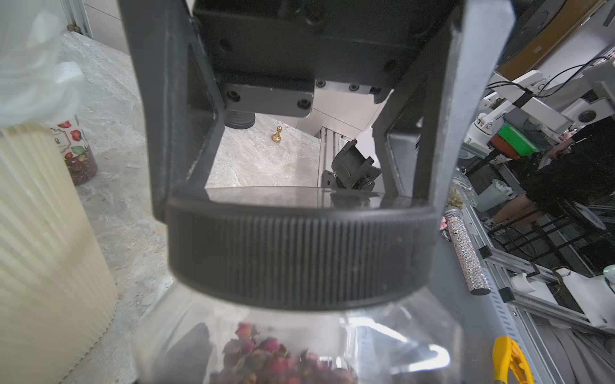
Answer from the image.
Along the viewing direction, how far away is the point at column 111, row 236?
30.6 centimetres or so.

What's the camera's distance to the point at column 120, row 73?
Somewhere near 51.4 centimetres.

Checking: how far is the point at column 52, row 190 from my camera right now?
I'd say 13.0 centimetres.

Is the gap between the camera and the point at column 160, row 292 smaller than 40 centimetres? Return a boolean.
true

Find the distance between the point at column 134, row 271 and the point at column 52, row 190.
It's about 20.2 centimetres.

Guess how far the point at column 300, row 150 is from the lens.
The depth is 59.9 centimetres.

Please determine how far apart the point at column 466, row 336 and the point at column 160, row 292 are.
Straight line: 55.4 centimetres.

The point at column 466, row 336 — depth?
The depth is 42.5 centimetres.

